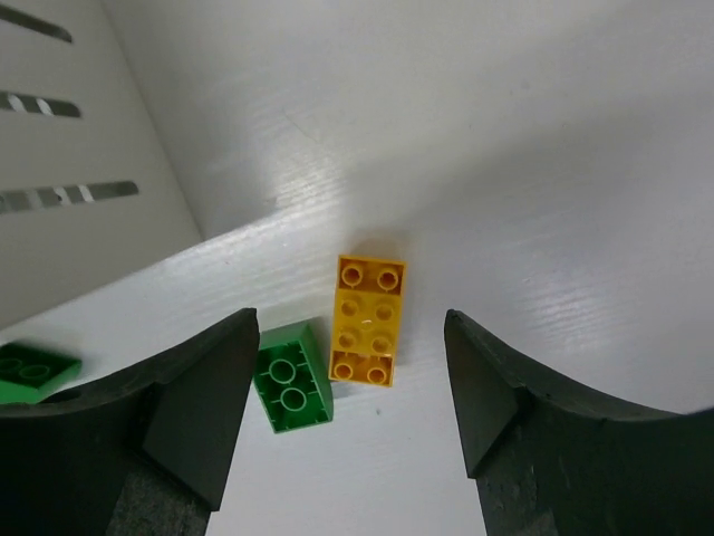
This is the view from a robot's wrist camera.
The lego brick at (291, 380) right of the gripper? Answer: No.
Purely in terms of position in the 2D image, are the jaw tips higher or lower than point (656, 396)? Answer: Higher.
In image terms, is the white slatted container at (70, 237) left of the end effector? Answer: Yes.
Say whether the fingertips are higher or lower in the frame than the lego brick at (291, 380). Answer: Higher.
